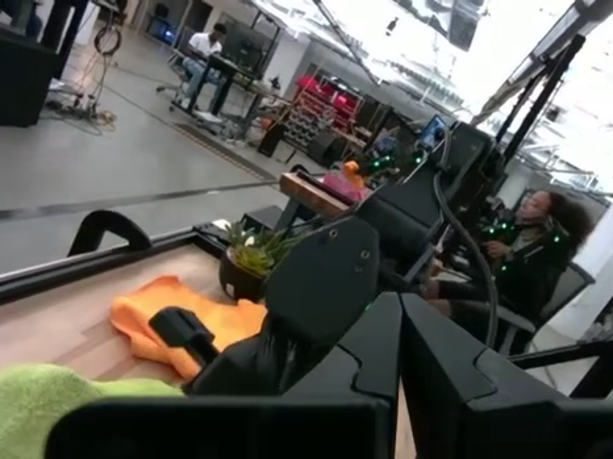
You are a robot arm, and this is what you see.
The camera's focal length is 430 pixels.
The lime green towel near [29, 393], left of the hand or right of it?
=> Left
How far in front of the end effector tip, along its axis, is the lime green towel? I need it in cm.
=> Approx. 15.4 cm
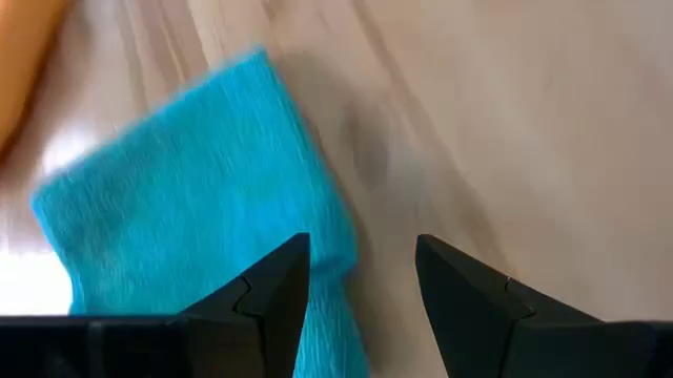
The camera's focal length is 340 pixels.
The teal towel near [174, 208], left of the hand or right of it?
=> Left
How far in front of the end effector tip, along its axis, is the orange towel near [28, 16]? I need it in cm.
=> Approx. 15.5 cm
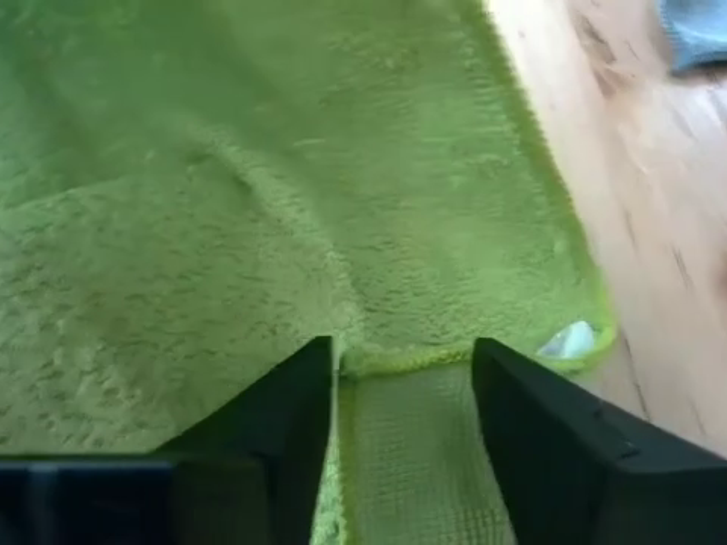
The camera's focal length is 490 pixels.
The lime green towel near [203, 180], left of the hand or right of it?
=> Left
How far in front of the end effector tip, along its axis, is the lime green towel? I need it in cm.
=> Approx. 4.6 cm
